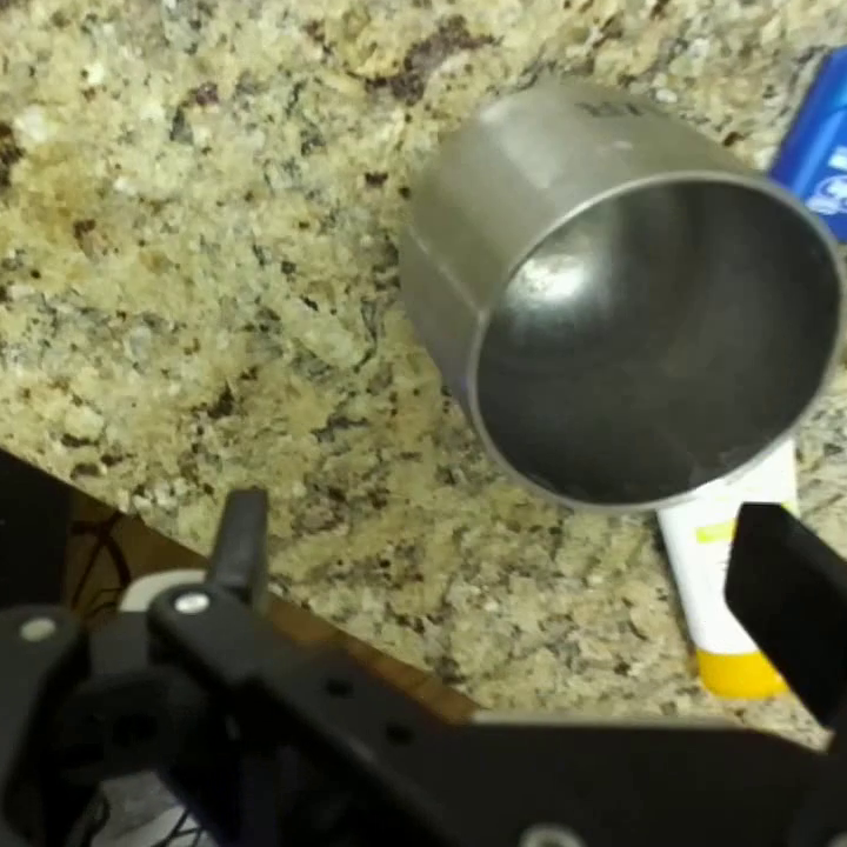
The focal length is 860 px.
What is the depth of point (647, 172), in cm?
17.9
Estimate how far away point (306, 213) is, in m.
0.268
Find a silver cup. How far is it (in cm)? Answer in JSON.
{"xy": [622, 274], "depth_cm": 26.5}
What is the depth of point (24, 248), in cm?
26.7
